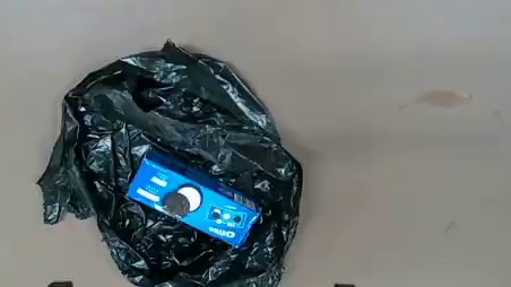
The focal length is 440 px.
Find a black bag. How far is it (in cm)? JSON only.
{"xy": [171, 99], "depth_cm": 53.0}
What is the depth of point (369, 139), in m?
0.635
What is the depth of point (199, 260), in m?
0.643
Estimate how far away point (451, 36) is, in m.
0.597
